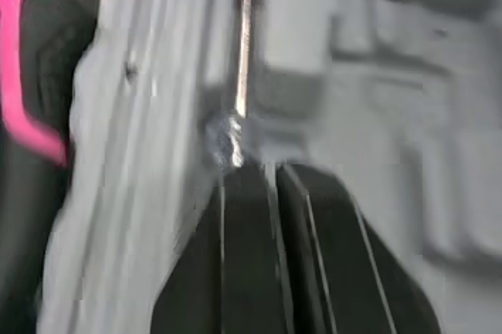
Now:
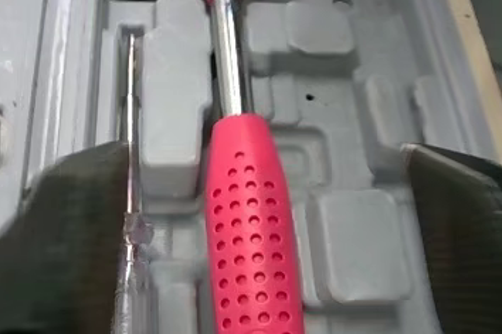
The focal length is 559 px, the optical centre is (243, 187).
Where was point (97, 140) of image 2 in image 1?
[213, 28]
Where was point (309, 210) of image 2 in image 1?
[446, 146]
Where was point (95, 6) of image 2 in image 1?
out of view
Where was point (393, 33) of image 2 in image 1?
out of view
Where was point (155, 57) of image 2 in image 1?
out of view
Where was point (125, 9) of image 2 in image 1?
out of view
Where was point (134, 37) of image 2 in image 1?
out of view
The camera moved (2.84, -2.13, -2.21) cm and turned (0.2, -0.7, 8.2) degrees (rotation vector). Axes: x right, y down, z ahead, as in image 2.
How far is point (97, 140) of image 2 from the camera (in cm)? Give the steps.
In image 1: (213, 28)
Lens distortion: small
Corrected for the turn = (213, 28) rotated by (-0.2, 0.7, -8.2) degrees = (198, 36)
Shift in y = 36 - 140 = -104 px
Pixels from centre = 36 - 187 = -151 px
Depth = (focal length * move down - pixels from centre * move ahead) / shift = (559 * (-2.13) - (-151) * (-2.21)) / (-104) = (-1190.67 - 333.71) / (-104) = -1524.38 / (-104) = 14.7 cm
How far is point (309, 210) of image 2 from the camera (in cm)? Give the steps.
In image 1: (446, 146)
Lens distortion: small
Corrected for the turn = (446, 146) rotated by (-0.2, 0.7, -8.2) degrees = (446, 119)
Shift in x = 446 - 309 = 137 px
Pixels from centre = 446 - 243 = 203 px
Depth = (focal length * move right - pixels from centre * move ahead) / shift = (559 * 2.84 - 203 * (-2.21)) / 137 = (1587.56 - (-448.63)) / 137 = 2036.19 / 137 = 14.9 cm
